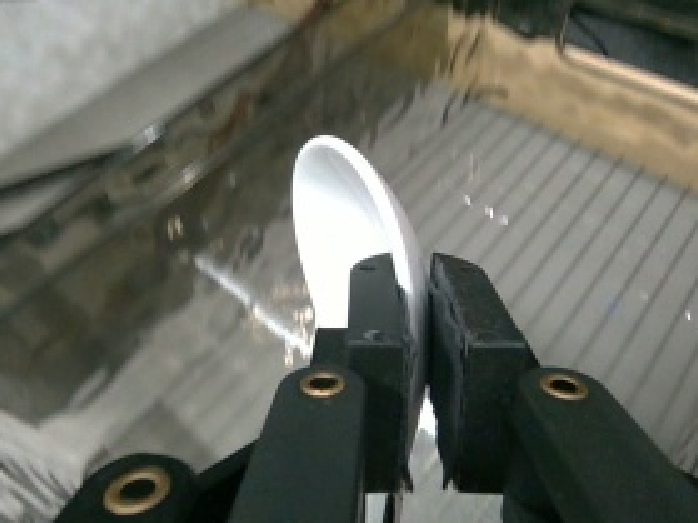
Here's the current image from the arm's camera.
distance from the surface at (216,183) to the surface at (3,76)? Answer in m. Use a full sentence. -> The surface at (216,183) and the surface at (3,76) are 0.159 m apart.
depth check: the surface at (539,173) beyond the surface at (549,351)? -> Yes
Tell me how far into the scene the surface at (241,211) sits, measured from the camera. Answer in m. Use a full sentence. -> The camera sees the surface at (241,211) at a depth of 0.208 m.
Work out how far the surface at (216,183) is from the camera's viewpoint. Answer in m. Use a full sentence. -> The z-distance from the camera to the surface at (216,183) is 0.190 m.
What is the Euclidean distance between the surface at (569,71) and the surface at (241,211)? Answer in m. Use a full sentence. -> The direct distance between the surface at (569,71) and the surface at (241,211) works out to 0.159 m.
